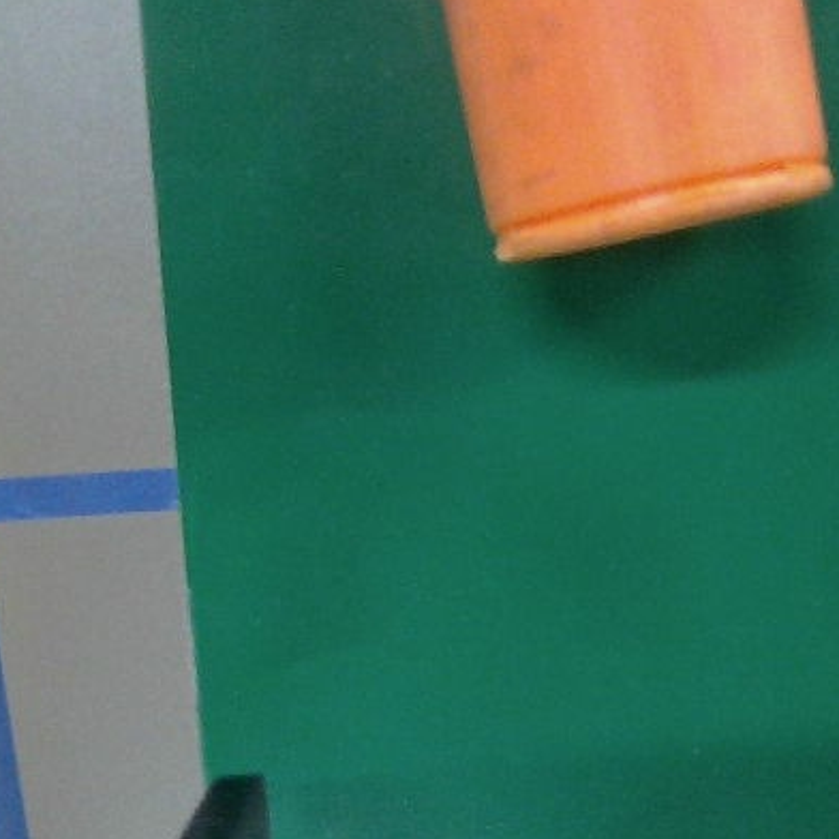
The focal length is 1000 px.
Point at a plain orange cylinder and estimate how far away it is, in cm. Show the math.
Position in the image: (636, 58)
Opposite edges: (463, 93), (806, 34)
Apparent span = √((806 − 463)² + (93 − 34)²) = 348 px
True span ≈ 4.6 cm
Distance from the camera = focal length × true span ÷ apparent span = 1000 × 4.6 ÷ 348 = 13.2 cm
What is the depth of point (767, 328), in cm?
15.5
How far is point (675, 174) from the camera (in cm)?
12.7
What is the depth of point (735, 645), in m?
0.162
